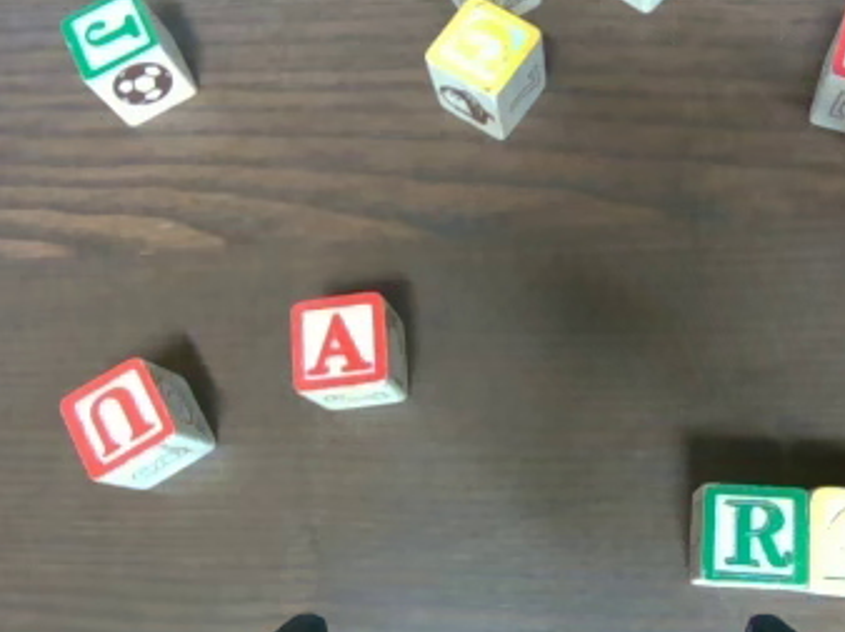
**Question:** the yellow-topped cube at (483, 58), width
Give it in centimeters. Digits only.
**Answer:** 4.1

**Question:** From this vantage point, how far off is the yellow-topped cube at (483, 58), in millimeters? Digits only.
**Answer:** 274

